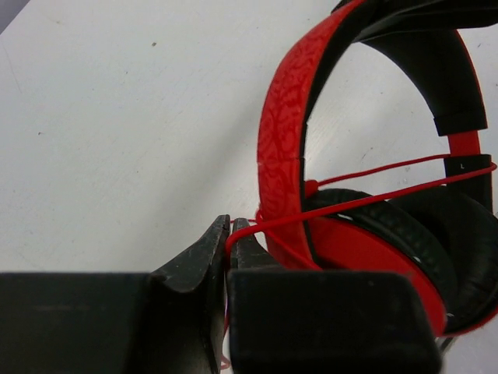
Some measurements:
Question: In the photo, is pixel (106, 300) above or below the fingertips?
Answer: In the photo, pixel (106, 300) is below the fingertips.

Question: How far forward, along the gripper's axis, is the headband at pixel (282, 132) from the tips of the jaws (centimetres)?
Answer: Looks like 2.7 cm.

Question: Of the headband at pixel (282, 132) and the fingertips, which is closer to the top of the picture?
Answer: The headband at pixel (282, 132) is closer to the top edge than the fingertips.

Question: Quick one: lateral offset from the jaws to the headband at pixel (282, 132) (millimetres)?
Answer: It comes to 23 mm to the right.

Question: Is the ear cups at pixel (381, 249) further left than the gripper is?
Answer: no

